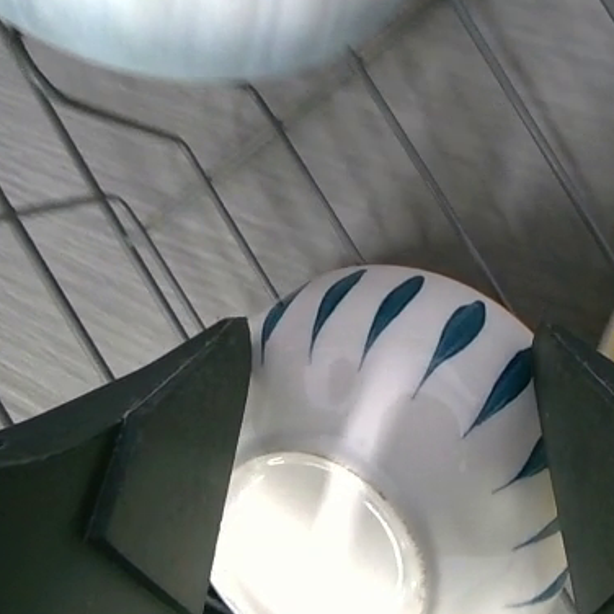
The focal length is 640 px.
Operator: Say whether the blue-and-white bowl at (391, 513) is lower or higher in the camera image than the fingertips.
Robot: lower
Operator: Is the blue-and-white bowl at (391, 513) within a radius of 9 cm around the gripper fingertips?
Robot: yes
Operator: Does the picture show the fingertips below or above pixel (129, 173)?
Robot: below
